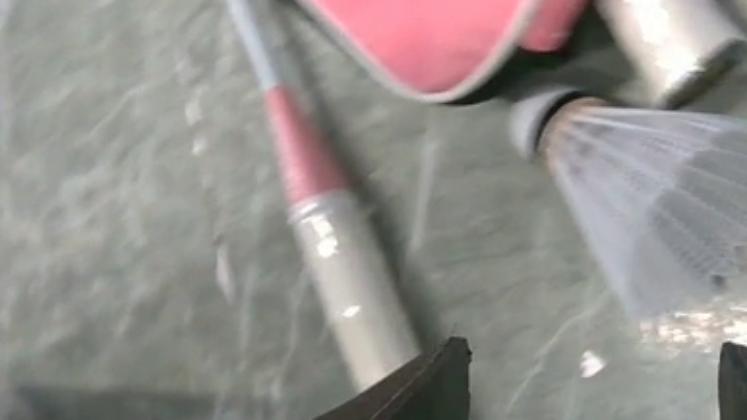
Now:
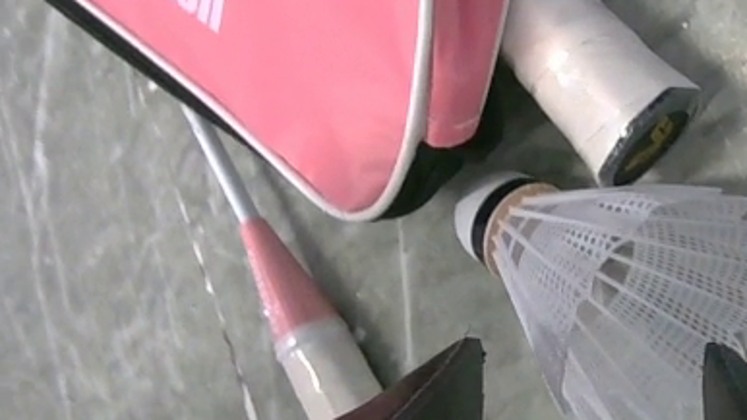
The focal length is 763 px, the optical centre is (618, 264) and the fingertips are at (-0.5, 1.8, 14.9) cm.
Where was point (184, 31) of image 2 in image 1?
out of view
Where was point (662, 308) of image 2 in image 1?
[682, 221]
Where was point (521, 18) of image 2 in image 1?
out of view
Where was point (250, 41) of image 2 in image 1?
out of view
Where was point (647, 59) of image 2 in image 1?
[717, 12]
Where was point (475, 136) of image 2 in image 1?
[563, 46]
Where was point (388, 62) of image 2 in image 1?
out of view
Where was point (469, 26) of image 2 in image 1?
out of view
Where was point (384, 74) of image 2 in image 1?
out of view
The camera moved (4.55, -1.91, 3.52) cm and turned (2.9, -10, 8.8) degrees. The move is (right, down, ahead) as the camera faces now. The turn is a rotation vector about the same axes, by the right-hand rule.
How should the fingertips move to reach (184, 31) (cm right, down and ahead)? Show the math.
In image 1: out of view, so can't triangulate
Depth ≈ 22.6 cm
Right of the camera ≈ -13.0 cm
Down from the camera ≈ -7.0 cm
Offset = (right, down, depth) − fingertips = (-13.0, -7.0, 22.6) − (-0.5, 1.8, 14.9) = (-12.5, -8.8, 7.7) cm
Would the fingertips close on that exact spot? no
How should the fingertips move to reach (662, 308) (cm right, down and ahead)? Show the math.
In image 1: (682, 221)
Lens distortion: small
Corrected for the turn = (682, 221) rotated by (-2.9, 10, -8.8) degrees = (814, 239)
Shift in x = 814 − 662 = 152 px
Pixels from centre = 814 − 618 = 196 px
Depth = (focal length × move right − pixels from centre × move ahead) / shift = (763 × 4.55 − 196 × 3.52) / 152 = (3471.65 − 689.92) / 152 = 2781.73 / 152 = 18.3 cm
Right of the camera = (x − centre x) × depth / focal length = (662 − 618) × 18.3 / 763 = 1.1 cm
Down from the camera = (y − centre y) × depth / focal length = (308 − 264) × 18.3 / 763 = 1.1 cm
Offset = (right, down, depth) − fingertips = (1.1, 1.1, 18.3) − (-0.5, 1.8, 14.9) = (1.6, -0.7, 3.4) cm
Would the fingertips close on that exact spot? no
